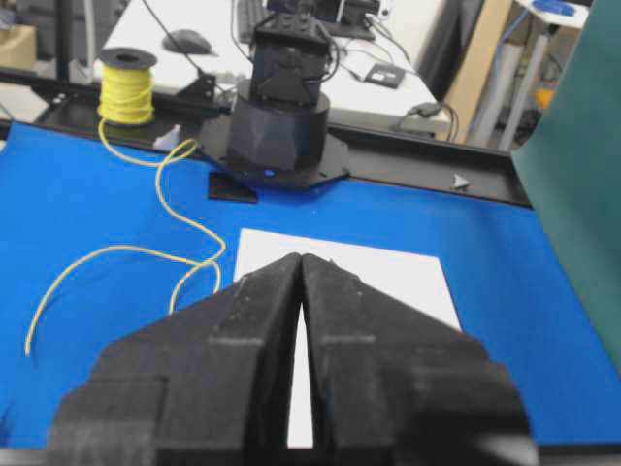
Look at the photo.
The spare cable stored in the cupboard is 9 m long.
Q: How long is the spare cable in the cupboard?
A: 9 m
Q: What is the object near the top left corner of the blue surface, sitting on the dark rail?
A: It is a spool of yellow cord.
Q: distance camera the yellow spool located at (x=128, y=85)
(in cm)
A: 81.5
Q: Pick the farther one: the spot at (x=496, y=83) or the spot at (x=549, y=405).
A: spot at (x=496, y=83)
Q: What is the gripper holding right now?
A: Nothing that can be seen.
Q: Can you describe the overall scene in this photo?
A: A workspace is covered with a bright blue surface that has a white rectangle on it, and dark gripper fingers reach in from the bottom. A loose yellow cord trails across the blue surface, and a black robot base stands at the back. Behind it are a white tabletop with a computer mouse and some cables, and a green surface rises along the right side.
